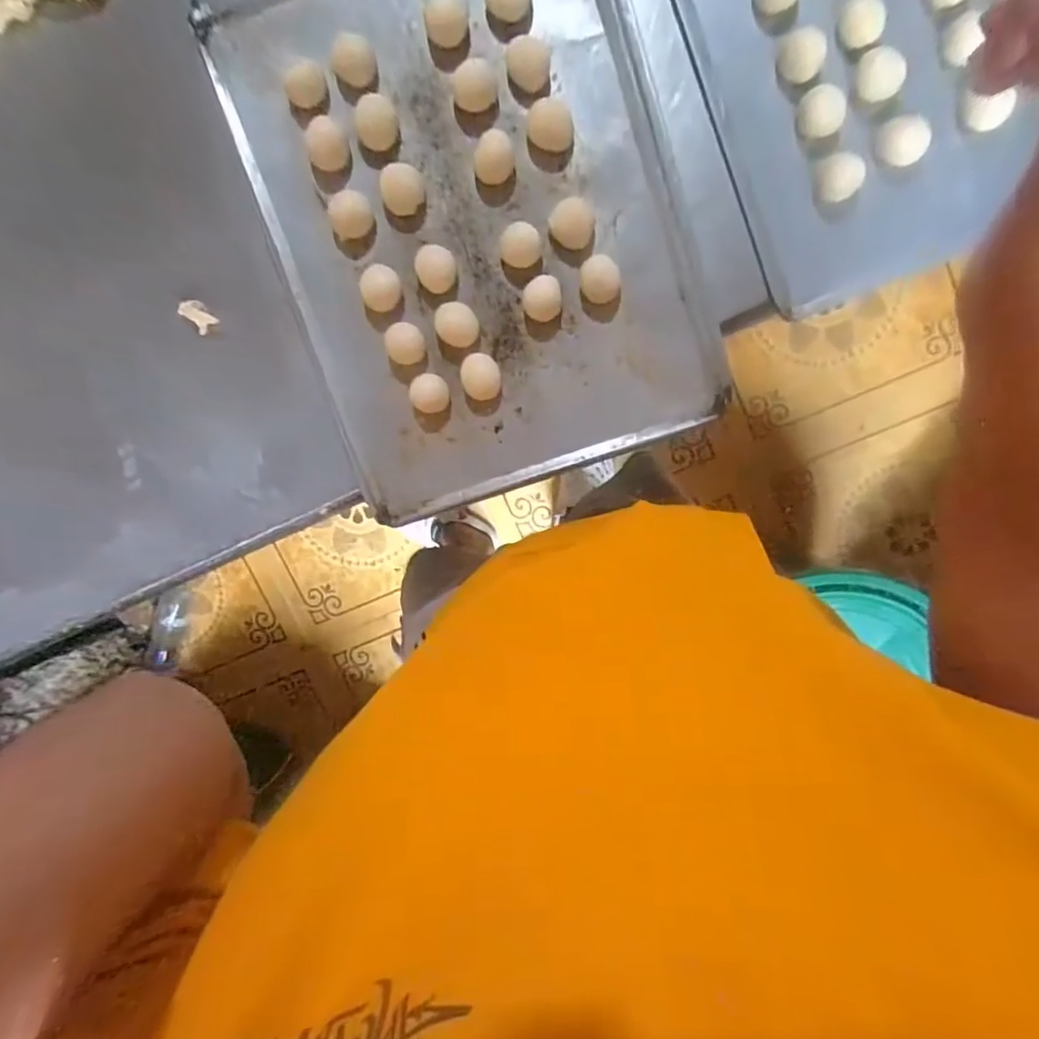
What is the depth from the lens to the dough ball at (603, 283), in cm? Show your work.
Opposite edges: (600, 254), (600, 306)
Actual span parallel to the image plane ≈ 4.5 cm
Apparent span = 306 - 254 = 52 px
Focal length ≈ 570 px
Distance from the camera = focal length × actual span / apparent span = 570 × 4.5 / 52 = 49.3 cm
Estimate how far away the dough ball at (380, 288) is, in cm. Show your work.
Opposite edges: (379, 263), (379, 314)
Actual span parallel to the image plane ≈ 4.4 cm
Apparent span = 314 - 263 = 51 px
Distance from the camera = focal length × actual span / apparent span = 570 × 4.4 / 51 = 49.2 cm
